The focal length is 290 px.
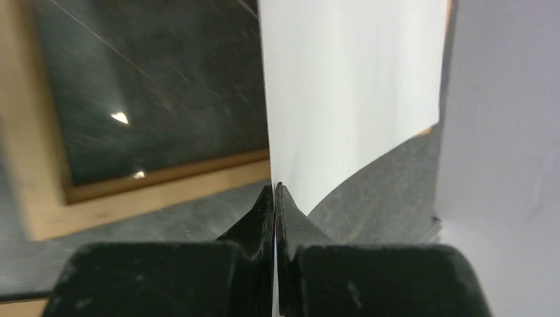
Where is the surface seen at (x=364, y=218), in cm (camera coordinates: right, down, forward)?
(11.6, 7.9, 38.4)

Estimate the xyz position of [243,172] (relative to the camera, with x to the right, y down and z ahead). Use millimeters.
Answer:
(-27, 10, 223)

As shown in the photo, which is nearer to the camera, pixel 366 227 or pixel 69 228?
pixel 69 228

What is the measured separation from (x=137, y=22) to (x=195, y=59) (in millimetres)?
40

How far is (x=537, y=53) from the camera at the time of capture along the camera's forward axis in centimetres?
38.7

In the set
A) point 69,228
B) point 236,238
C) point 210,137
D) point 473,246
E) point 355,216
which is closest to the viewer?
point 236,238

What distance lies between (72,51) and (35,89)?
2.9cm

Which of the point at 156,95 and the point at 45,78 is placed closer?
the point at 45,78

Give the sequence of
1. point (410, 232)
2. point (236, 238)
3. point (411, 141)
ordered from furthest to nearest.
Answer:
1. point (410, 232)
2. point (411, 141)
3. point (236, 238)

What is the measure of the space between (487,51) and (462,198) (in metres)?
0.259

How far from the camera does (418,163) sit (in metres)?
0.449

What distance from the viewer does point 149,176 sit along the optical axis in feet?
0.614

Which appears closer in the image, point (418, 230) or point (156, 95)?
point (156, 95)

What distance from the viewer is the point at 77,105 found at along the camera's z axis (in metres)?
0.156

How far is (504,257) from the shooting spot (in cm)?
50.9

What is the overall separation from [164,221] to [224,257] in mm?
190

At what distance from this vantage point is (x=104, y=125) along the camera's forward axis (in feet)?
0.544

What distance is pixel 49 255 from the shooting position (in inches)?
6.44

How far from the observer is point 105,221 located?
0.529ft

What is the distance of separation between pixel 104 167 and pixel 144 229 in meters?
0.052

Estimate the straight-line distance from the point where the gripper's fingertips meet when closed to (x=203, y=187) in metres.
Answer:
0.071

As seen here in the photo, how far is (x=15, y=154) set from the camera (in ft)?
0.426

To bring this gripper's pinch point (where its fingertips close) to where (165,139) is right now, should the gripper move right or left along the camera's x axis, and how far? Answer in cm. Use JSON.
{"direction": "left", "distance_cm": 7.4}

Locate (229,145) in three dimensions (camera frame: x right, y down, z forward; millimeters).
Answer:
(-38, -11, 223)

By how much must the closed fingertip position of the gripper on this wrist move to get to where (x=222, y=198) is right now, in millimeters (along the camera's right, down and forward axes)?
(-44, 15, 81)

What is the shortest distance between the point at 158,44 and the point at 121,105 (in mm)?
43

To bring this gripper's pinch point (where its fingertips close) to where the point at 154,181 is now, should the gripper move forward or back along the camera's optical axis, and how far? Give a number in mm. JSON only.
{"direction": "forward", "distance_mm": 35}
